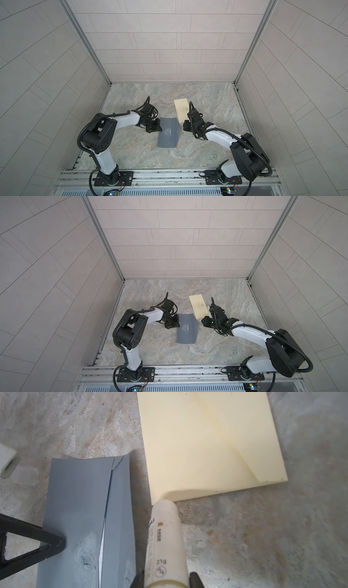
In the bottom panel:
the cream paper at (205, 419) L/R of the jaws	right
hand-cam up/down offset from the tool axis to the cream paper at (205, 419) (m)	0.07 up
